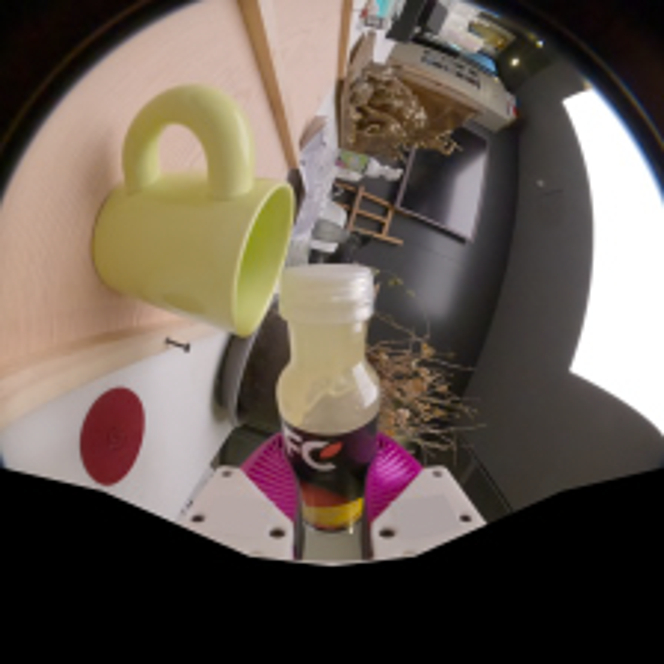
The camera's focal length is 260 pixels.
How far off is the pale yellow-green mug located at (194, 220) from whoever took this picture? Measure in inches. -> 3.2 inches
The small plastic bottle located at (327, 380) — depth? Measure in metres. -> 0.094 metres
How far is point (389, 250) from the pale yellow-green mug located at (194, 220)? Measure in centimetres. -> 255.5 centimetres
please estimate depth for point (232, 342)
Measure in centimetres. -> 39.2 centimetres
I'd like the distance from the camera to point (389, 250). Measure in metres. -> 2.445 metres
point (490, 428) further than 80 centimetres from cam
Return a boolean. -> true
